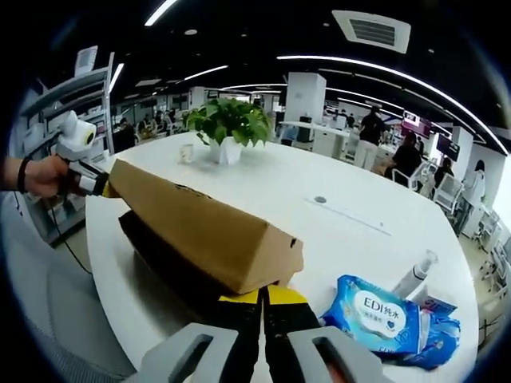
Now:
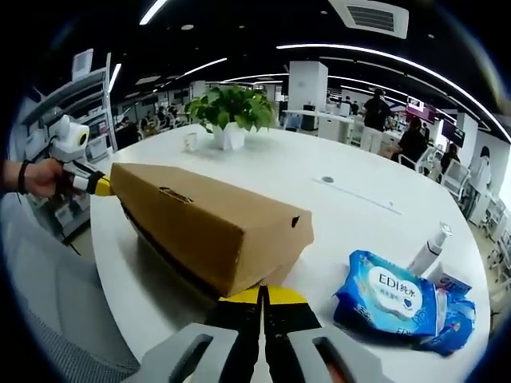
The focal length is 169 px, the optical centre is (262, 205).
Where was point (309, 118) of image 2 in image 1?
[305, 130]
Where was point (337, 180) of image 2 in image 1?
[329, 200]
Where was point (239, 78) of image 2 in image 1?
[238, 86]
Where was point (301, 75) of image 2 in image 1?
[299, 86]
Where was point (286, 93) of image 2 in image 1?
[283, 104]
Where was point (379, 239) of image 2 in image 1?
[368, 261]
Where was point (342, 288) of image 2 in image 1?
[328, 311]
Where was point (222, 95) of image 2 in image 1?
[220, 109]
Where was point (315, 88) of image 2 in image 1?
[313, 99]
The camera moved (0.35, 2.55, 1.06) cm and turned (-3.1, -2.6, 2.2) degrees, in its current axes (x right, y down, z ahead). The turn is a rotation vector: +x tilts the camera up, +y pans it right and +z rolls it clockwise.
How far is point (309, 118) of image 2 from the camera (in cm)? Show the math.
Match in image 1: (305, 130)
Lens distortion: too large to triangulate
Estimated depth ~ 366.3 cm
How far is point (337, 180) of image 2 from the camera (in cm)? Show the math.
Match in image 1: (329, 200)
Lens distortion: too large to triangulate
Estimated depth ~ 48.5 cm
